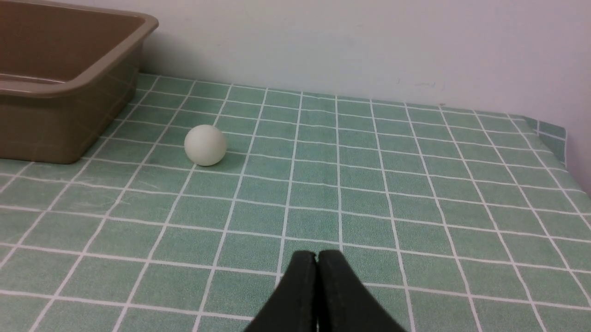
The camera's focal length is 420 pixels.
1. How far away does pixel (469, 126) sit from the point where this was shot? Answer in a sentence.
The estimated depth of pixel (469, 126) from the camera is 55.8 cm.
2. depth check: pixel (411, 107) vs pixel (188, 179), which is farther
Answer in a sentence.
Of pixel (411, 107) and pixel (188, 179), the one farther from the camera is pixel (411, 107).
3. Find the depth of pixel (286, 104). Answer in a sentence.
The estimated depth of pixel (286, 104) from the camera is 55.5 cm.
